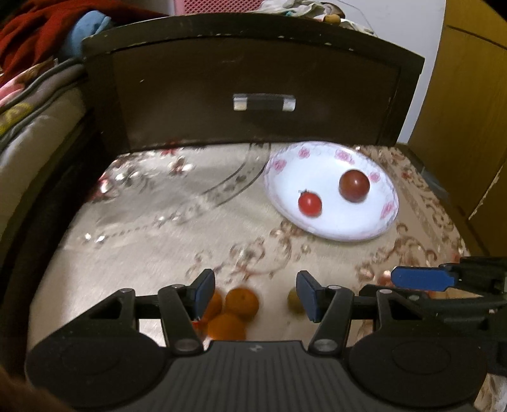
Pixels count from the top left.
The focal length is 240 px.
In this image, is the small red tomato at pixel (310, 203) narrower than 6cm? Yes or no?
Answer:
Yes.
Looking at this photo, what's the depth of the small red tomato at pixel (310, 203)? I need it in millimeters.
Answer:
265mm.
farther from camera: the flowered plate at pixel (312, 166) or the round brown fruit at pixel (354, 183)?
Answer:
The flowered plate.
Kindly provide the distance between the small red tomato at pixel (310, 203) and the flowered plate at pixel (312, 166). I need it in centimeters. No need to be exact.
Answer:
10cm.
